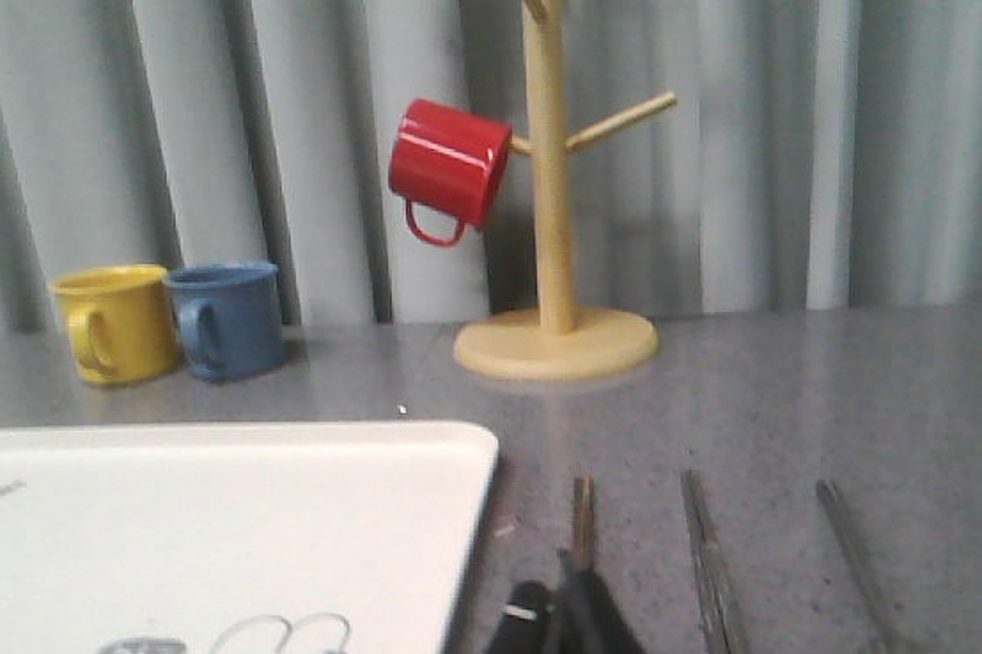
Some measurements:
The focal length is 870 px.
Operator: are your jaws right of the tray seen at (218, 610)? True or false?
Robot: True
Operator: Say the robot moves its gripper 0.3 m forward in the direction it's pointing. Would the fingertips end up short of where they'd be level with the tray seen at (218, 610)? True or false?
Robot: False
